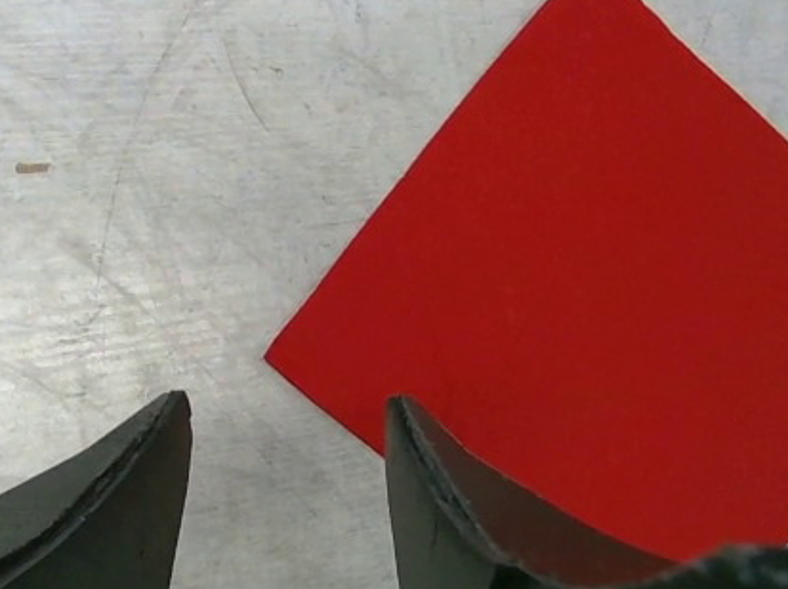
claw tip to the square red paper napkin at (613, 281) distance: 17.9cm
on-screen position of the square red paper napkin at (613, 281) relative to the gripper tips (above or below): above
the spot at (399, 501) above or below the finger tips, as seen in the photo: below
